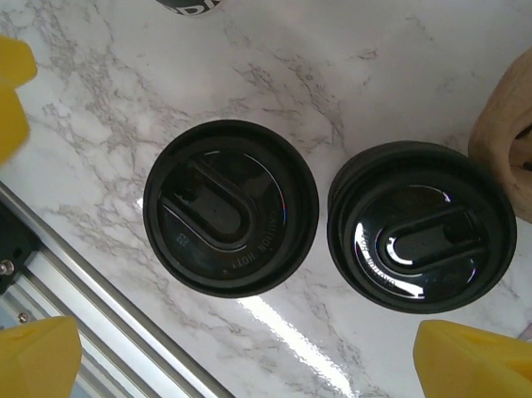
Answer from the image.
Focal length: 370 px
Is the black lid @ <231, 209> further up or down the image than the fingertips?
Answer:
In the image, the black lid @ <231, 209> appears further up.
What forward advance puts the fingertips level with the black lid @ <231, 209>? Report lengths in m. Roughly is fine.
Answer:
About 0.08 m, forward only.
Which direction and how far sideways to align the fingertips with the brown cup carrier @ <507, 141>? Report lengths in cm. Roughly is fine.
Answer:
Probably 14 cm right.
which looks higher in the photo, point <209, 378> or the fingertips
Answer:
In the photo, the fingertips appear higher than point <209, 378>.
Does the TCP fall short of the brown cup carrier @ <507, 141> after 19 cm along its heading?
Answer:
no
